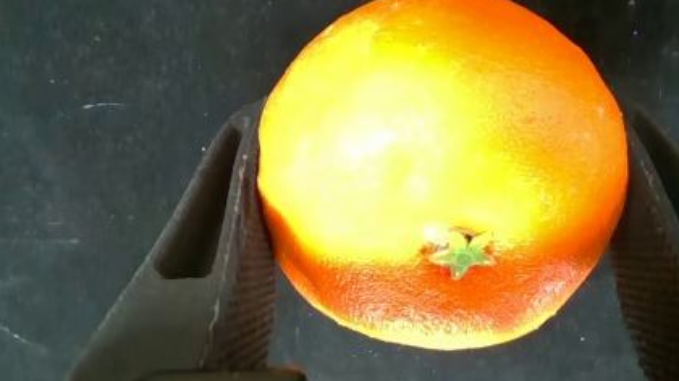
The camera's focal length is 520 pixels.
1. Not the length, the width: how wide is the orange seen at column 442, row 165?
2.5 in wide.
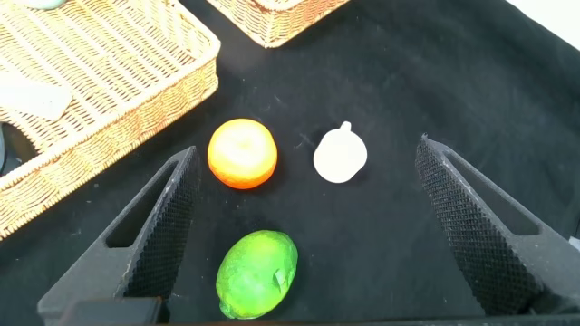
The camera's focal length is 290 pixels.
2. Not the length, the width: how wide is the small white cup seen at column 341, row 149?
2.4 in wide.
